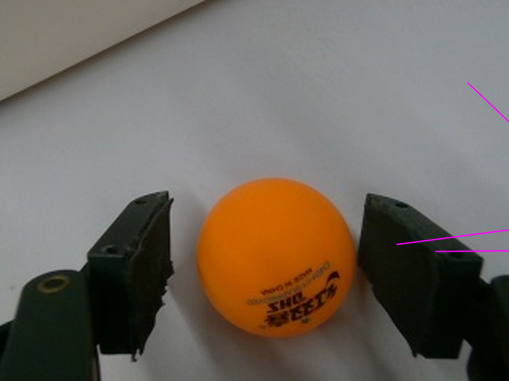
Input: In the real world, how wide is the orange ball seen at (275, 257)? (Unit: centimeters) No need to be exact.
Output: 4 cm.
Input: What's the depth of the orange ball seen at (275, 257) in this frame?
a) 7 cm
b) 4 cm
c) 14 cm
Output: a)
